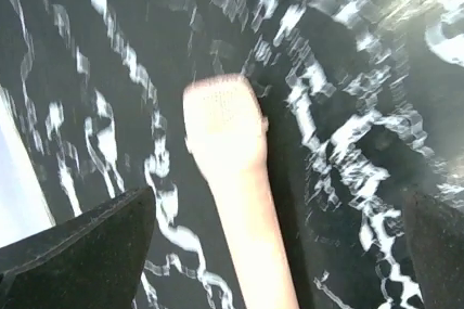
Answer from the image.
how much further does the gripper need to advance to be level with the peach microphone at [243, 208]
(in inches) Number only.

2.0

